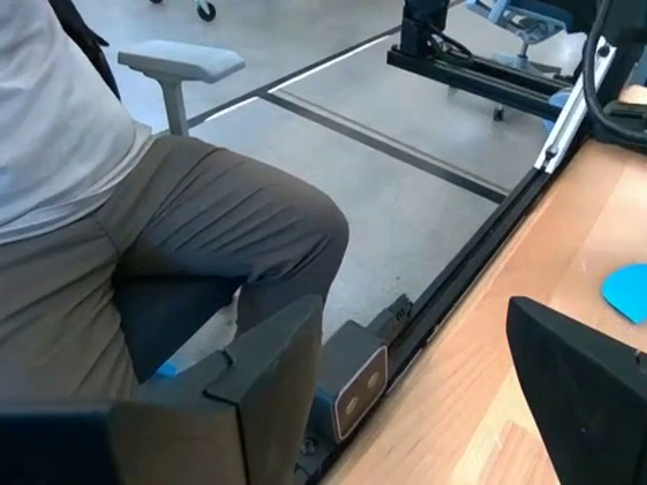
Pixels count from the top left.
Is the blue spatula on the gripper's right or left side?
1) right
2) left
1)
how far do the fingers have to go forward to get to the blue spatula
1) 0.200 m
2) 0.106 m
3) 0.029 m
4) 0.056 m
1)
